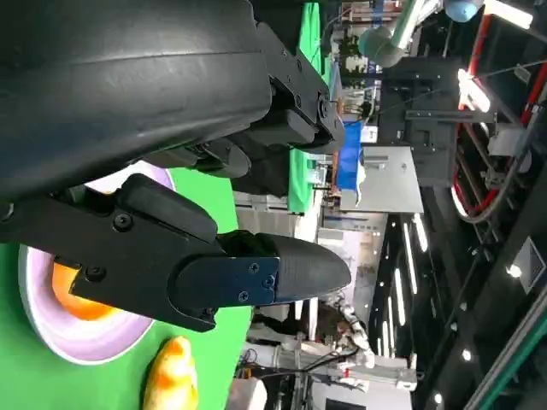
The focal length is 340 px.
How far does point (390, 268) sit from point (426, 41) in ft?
12.808

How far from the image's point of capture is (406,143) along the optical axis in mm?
2299

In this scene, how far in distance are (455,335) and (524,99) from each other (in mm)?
3005

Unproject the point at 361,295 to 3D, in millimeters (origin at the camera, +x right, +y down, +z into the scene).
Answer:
(1379, 1494, 5581)

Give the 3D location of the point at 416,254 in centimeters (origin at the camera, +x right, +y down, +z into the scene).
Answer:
(218.0, 75.5, 528.0)

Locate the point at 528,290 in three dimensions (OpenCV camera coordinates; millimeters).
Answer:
(2160, 732, 2866)

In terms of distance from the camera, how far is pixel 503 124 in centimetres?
358.5

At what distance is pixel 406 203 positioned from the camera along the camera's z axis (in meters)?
1.488

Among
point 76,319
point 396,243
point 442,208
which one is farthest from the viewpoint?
point 396,243

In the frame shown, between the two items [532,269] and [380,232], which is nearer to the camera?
[532,269]

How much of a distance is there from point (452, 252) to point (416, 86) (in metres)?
2.916

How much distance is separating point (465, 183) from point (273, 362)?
3778 mm

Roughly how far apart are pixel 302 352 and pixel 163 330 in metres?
2.437

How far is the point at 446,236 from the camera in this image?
4665 millimetres

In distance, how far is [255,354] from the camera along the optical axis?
263.9 cm

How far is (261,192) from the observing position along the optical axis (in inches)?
46.94

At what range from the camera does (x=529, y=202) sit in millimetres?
3099

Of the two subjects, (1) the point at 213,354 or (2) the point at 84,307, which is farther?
(1) the point at 213,354

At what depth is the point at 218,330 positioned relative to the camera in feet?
2.041

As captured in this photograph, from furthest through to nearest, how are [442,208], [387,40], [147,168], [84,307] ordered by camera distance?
[442,208], [387,40], [147,168], [84,307]

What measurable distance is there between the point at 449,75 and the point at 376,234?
3589mm

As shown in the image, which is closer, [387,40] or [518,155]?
[387,40]

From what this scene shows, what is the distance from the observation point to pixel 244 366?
8.473ft
